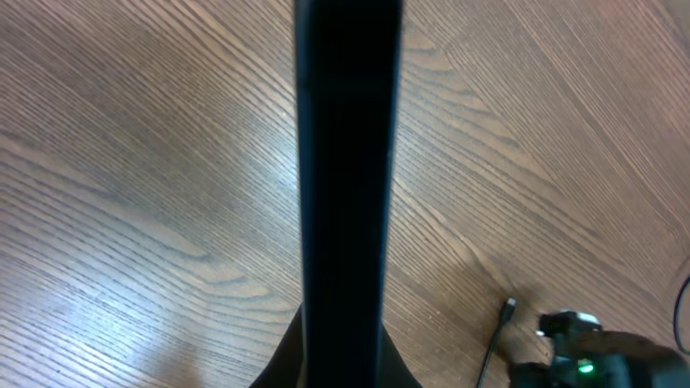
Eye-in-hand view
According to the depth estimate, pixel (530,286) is 426 mm from the camera.
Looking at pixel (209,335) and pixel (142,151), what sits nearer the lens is pixel (142,151).
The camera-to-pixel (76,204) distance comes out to 270 mm.
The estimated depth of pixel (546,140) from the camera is 396 mm.
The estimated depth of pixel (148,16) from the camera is 263 mm.
